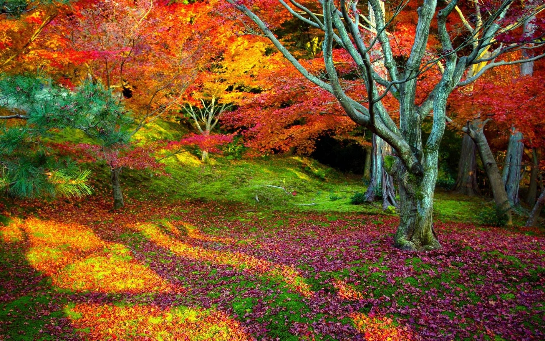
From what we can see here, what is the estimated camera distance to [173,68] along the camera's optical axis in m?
10.6

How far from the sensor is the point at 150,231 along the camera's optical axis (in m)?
8.83

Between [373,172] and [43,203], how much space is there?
9543 mm

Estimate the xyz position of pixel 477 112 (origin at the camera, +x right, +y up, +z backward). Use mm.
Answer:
(5325, 1494, -9633)

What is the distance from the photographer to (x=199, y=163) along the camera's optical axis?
17.6 meters

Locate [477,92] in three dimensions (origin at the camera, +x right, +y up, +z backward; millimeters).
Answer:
(5231, 2000, -9477)

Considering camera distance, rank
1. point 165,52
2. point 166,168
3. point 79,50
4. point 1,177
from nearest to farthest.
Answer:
point 1,177 → point 79,50 → point 165,52 → point 166,168

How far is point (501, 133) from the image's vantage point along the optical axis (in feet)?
56.9

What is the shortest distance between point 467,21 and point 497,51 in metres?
1.01

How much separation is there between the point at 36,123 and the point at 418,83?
8666 millimetres

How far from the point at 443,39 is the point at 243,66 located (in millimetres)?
10180

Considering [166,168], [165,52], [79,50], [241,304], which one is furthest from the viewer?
[166,168]

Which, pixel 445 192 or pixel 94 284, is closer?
pixel 94 284

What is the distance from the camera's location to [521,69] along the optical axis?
492 inches

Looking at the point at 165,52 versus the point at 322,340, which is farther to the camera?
the point at 165,52

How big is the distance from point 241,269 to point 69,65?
741 centimetres

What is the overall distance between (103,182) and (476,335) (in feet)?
36.5

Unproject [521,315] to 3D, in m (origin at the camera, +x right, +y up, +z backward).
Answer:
(3.09, -1.80, -4.59)

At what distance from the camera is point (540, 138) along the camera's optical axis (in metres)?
10.3

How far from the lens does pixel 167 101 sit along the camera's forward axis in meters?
11.2

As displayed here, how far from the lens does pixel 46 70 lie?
17.8 ft

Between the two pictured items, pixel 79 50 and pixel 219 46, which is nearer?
pixel 79 50

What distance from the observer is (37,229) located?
7.86 metres
